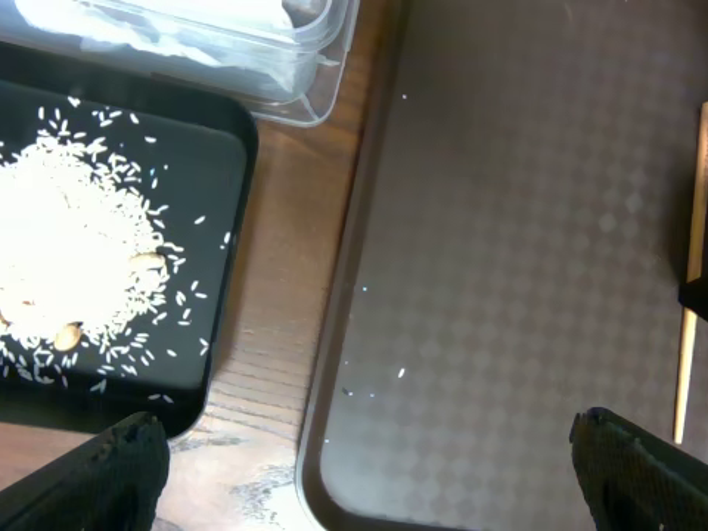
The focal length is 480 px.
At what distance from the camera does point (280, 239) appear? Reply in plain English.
The depth at point (280, 239) is 29.7 cm.
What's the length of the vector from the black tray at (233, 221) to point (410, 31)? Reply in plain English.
The distance separating the black tray at (233, 221) and point (410, 31) is roughly 16.7 cm.
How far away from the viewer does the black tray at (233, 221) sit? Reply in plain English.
The range from the camera to the black tray at (233, 221) is 29.4 cm.
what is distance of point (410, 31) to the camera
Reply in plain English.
Point (410, 31) appears at a camera distance of 30.9 cm.
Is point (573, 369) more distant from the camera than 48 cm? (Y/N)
N
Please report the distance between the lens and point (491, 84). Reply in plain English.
Point (491, 84) sits 31.5 cm from the camera.
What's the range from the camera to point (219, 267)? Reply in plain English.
Measured from the camera, point (219, 267) is 29.2 cm away.
